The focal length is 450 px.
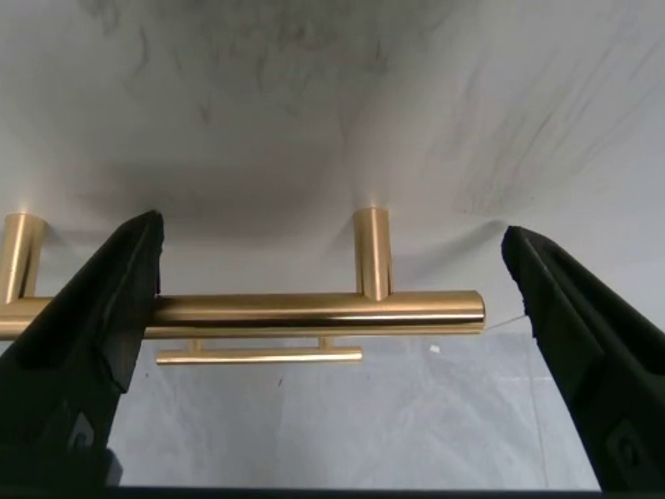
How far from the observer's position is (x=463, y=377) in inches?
20.38

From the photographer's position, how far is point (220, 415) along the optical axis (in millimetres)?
484

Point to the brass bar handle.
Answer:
(189, 312)

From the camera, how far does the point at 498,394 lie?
0.52 meters

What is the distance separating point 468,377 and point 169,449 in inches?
13.23

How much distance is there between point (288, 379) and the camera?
0.50 m

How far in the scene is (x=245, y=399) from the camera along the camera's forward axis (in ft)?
1.61

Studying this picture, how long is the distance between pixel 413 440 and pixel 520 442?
0.12m

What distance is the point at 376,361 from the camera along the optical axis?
0.51 metres

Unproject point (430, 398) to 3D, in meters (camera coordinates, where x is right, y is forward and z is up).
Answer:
(0.107, 0.507, -0.164)

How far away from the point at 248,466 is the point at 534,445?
0.31m

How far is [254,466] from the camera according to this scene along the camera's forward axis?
0.47m

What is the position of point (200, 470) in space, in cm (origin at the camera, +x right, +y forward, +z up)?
(-14.0, 46.8, -23.3)

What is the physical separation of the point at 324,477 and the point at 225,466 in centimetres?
10.6

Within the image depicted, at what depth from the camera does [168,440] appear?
472 mm
